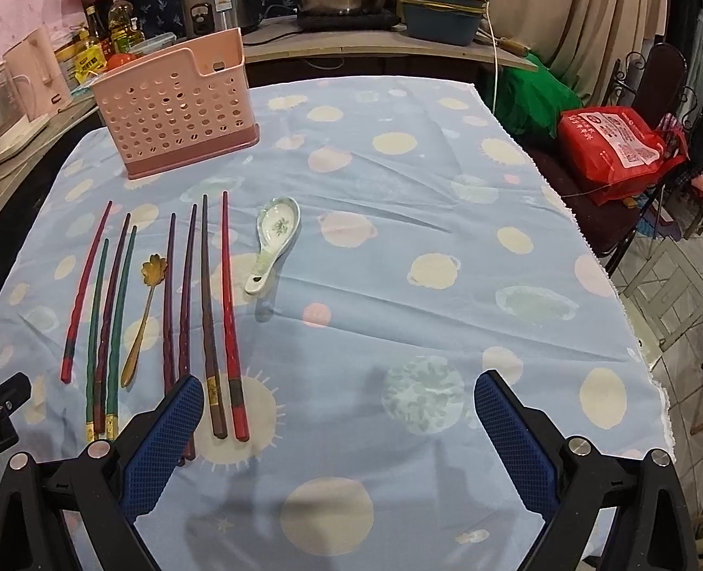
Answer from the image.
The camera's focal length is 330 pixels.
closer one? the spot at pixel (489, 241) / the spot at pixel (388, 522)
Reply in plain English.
Comparing the spot at pixel (489, 241) with the spot at pixel (388, 522), the nearer to the camera is the spot at pixel (388, 522).

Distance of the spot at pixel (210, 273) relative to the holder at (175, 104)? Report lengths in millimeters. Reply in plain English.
The holder at (175, 104) and the spot at pixel (210, 273) are 216 millimeters apart.

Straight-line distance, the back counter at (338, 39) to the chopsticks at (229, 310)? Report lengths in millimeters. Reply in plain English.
The actual distance between the back counter at (338, 39) and the chopsticks at (229, 310) is close to 732 millimeters.

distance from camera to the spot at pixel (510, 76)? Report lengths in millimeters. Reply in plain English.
Seen from the camera, the spot at pixel (510, 76) lies at a depth of 733 millimeters.

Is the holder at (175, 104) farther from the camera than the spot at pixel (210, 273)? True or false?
True.

